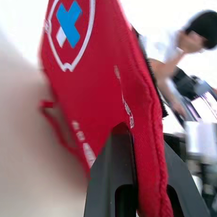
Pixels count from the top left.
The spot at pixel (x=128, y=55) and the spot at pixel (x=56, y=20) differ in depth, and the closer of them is the spot at pixel (x=128, y=55).
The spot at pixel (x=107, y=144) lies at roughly 0.070 meters from the camera.
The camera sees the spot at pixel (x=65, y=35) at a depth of 0.154 meters.
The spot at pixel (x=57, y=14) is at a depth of 0.156 meters.
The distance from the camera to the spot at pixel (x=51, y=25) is 0.171 meters.
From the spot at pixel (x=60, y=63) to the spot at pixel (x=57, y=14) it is 0.042 meters.
